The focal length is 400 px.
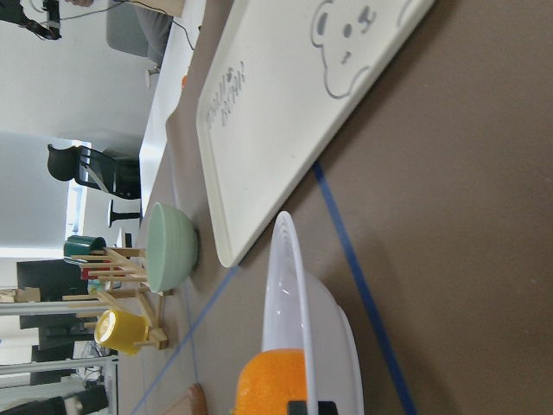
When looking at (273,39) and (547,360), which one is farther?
(273,39)

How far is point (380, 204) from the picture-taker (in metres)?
0.257

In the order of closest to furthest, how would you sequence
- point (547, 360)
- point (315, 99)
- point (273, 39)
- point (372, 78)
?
point (547, 360)
point (372, 78)
point (315, 99)
point (273, 39)

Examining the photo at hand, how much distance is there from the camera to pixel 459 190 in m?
0.206

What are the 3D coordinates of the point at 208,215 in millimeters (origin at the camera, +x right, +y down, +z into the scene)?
(-95, 13, 558)

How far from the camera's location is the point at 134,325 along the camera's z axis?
728 millimetres

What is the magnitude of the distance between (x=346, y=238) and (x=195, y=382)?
1.301 ft

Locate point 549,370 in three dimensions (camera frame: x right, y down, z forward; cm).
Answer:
(11.2, 6.8, 16.3)

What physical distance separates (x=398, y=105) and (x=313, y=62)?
114mm

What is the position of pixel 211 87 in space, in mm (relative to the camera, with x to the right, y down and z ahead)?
(-92, -167, 563)

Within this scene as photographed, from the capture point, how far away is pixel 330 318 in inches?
7.58

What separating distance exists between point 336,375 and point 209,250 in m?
0.393

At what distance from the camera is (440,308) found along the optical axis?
210 millimetres

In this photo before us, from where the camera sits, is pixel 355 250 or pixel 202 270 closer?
pixel 355 250

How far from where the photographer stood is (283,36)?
0.383 meters

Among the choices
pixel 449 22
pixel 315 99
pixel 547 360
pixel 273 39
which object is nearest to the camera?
pixel 547 360

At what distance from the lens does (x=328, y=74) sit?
312 millimetres

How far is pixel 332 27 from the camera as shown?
1.021 ft

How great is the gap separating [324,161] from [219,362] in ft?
1.009

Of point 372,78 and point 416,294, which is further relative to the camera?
point 372,78

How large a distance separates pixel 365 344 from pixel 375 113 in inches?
5.96

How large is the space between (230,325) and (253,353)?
0.218 feet

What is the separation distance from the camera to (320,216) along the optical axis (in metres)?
0.317
